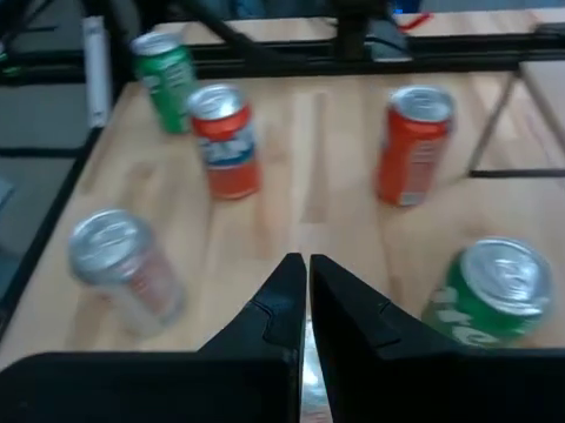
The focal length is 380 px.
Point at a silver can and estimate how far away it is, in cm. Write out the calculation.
Position in the image: (117, 256)
Opposite edges: (104, 294), (154, 242)
Apparent size = √((154 − 104)² + (294 − 242)²) = 72 px
Physical size ≈ 5.2 cm
Distance from the camera = focal length × physical size ÷ apparent size = 380 × 5.2 ÷ 72 = 27.4 cm
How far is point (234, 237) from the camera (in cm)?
42.1
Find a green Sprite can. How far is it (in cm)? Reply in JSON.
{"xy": [487, 307], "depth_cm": 23.2}
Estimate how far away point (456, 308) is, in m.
0.254
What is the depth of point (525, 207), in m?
0.417
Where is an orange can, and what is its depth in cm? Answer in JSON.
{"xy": [419, 112], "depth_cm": 34.4}
